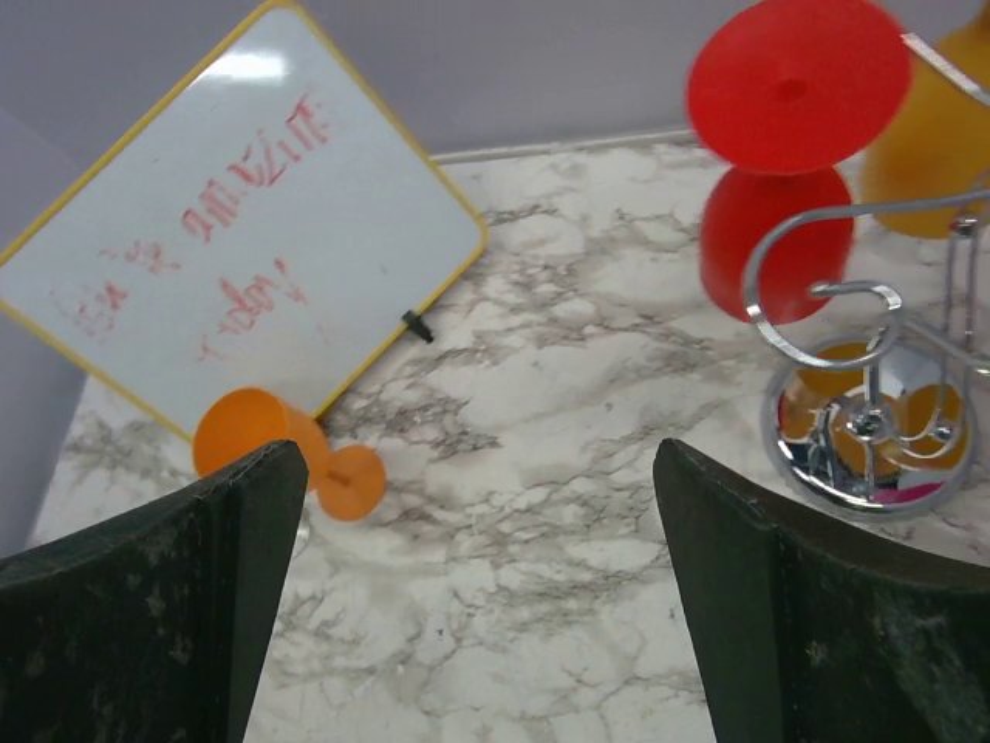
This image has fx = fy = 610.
**Question:** Is the gripper to the left of the orange cup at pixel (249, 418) in the image?
[A] No [B] Yes
**Answer:** A

**Question:** What distance separates the orange cup from the camera?
[A] 0.250 m [B] 0.128 m [C] 0.948 m [D] 0.487 m
**Answer:** D

**Question:** How far does the marble sit from the gripper fingertips?
[A] 0.403 m [B] 0.201 m
**Answer:** A

